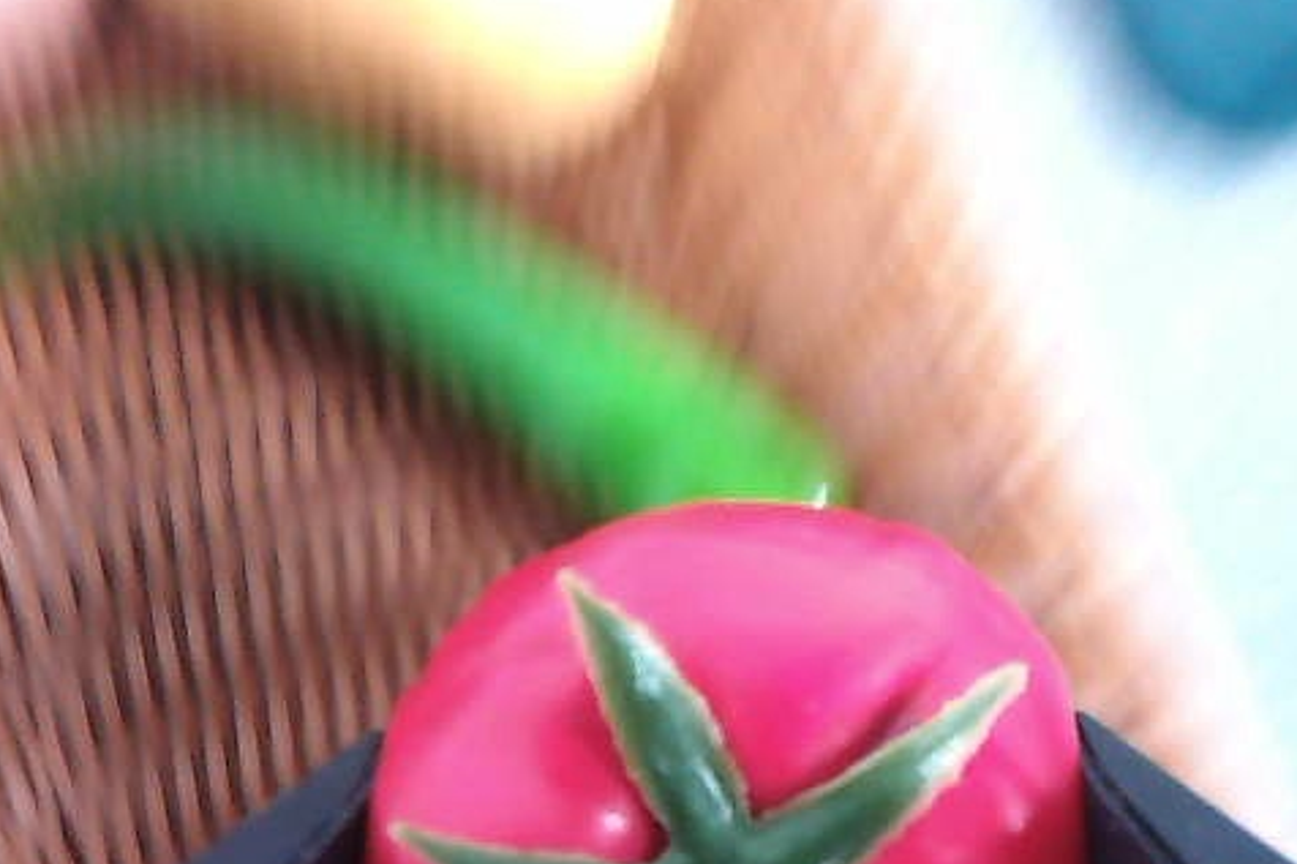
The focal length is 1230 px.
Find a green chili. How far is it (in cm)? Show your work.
Pixel: (614, 393)
Edge pixels: (17, 164), (835, 457)
Apparent span = sqrt((835 - 17)^2 + (457 - 164)^2) = 869 px
Physical span: about 14.6 cm
Distance from the camera = focal length * physical span / apparent span = 1230 * 14.6 / 869 = 20.7 cm
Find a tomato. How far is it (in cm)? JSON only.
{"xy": [837, 639], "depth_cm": 11.2}
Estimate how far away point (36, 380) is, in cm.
21.2
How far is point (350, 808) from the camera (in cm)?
10.4
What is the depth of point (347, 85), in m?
0.20
